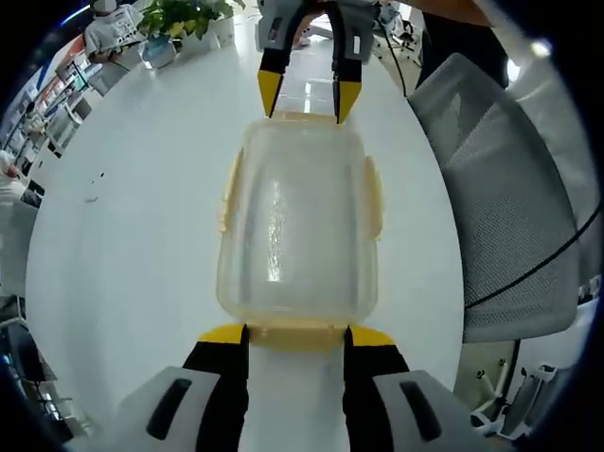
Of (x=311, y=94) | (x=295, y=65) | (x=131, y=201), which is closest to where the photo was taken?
(x=131, y=201)

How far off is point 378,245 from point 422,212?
80 millimetres

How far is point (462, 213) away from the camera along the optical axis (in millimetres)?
227

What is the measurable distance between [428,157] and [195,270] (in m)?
0.342

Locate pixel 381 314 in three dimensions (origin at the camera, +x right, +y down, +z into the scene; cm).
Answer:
(7.6, 8.4, 16.8)

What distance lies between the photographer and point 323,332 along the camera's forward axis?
104mm

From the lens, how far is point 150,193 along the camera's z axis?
0.690ft

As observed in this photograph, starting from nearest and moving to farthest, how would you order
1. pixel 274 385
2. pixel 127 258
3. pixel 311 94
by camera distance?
pixel 274 385 < pixel 127 258 < pixel 311 94

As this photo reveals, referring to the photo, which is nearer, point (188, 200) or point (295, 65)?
point (188, 200)

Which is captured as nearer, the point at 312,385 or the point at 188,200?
the point at 312,385

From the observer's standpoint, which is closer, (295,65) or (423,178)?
(423,178)

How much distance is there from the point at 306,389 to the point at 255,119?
334mm

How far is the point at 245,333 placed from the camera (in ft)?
0.305

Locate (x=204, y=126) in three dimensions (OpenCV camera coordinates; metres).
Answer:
(-0.149, -0.155, 0.254)

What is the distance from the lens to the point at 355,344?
82 mm

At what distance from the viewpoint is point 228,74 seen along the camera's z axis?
32.5 cm

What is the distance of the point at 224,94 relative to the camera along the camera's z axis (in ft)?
0.945

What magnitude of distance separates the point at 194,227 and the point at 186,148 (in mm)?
130

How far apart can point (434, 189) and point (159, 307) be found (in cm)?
36.4

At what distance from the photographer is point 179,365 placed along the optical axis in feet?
0.457

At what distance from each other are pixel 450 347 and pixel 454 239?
5.30 inches

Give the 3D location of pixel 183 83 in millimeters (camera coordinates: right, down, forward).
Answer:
(-283, -348, 326)

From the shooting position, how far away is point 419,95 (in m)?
0.277
